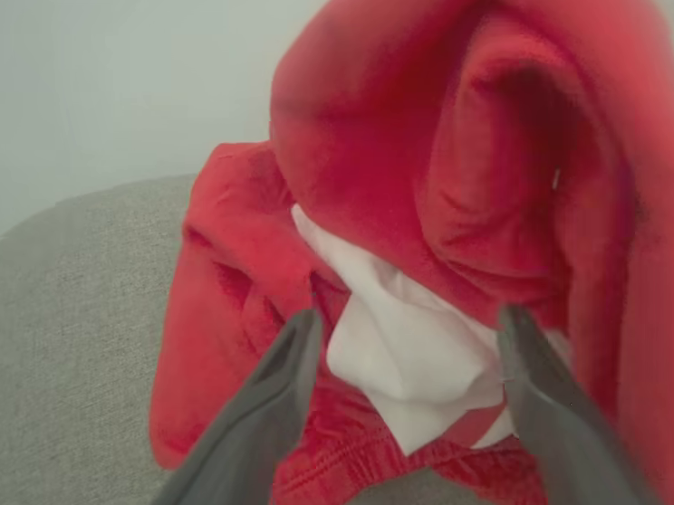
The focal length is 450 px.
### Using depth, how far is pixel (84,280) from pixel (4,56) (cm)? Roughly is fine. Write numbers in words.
twenty-eight centimetres

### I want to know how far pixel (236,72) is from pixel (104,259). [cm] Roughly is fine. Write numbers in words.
twenty-nine centimetres

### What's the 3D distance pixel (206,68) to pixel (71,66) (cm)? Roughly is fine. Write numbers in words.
eleven centimetres

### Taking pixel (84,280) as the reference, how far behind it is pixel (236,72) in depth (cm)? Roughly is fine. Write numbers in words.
twenty-three centimetres

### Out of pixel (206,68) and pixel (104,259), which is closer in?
pixel (104,259)

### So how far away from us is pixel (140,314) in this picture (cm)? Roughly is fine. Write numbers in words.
twenty-one centimetres

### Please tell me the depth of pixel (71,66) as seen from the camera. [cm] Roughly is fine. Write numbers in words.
forty-two centimetres

